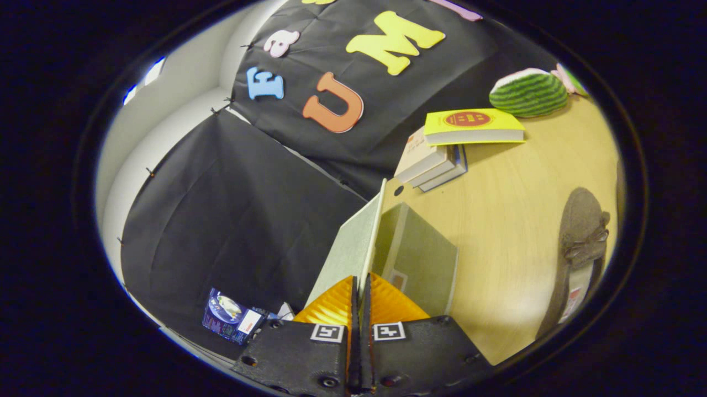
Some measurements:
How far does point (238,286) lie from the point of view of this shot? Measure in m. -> 0.788 metres
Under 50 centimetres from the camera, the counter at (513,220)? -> yes
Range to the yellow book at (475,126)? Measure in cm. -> 34.5 centimetres
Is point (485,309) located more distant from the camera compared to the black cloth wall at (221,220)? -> no
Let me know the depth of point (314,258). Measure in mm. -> 990 millimetres
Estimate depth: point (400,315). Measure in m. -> 0.080 metres
